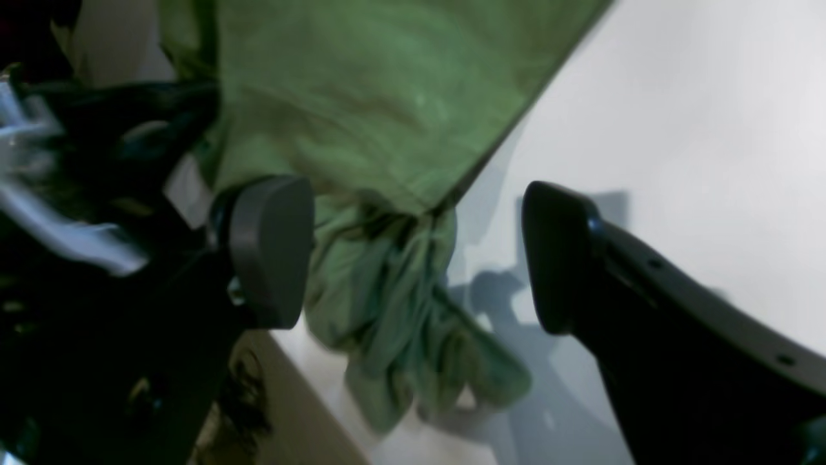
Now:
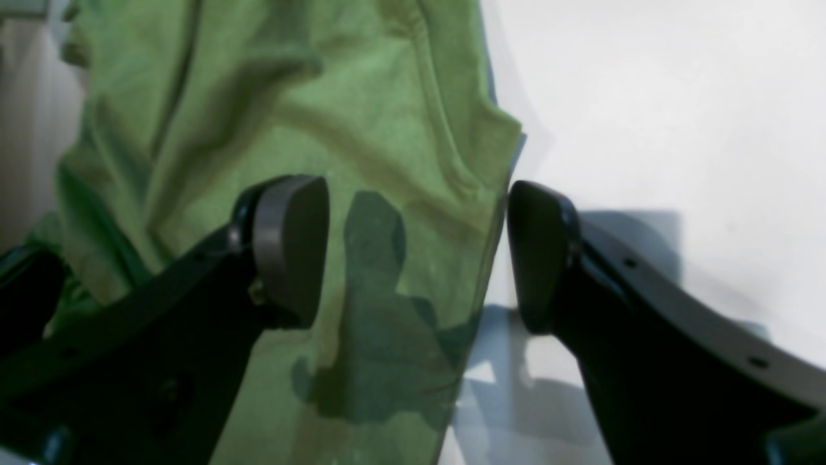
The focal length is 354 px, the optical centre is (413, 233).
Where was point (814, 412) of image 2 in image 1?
on the gripper
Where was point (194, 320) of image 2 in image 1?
on the gripper
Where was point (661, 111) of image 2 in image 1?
out of view
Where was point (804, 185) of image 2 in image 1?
out of view
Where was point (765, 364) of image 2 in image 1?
on the gripper
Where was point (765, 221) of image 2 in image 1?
out of view
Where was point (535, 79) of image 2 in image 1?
out of view
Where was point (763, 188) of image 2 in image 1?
out of view
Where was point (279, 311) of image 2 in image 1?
on the gripper
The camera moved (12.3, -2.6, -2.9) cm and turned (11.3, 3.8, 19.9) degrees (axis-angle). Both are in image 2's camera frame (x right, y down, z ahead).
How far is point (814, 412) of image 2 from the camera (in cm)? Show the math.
Same point in image 1: it moves with the camera, so can't triangulate
Depth ≈ 4.1 cm
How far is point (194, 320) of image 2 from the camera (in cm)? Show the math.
Same point in image 1: it moves with the camera, so can't triangulate
Depth ≈ 6.4 cm
